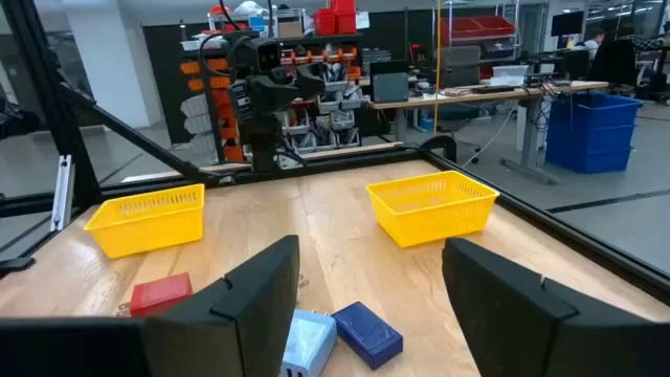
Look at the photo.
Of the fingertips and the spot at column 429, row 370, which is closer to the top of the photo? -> the fingertips
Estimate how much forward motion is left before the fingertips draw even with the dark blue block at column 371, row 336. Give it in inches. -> 5.0
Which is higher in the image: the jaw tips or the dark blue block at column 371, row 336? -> the jaw tips
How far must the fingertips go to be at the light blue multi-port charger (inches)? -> 7.9
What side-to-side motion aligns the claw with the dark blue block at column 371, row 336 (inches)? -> 0.7 right
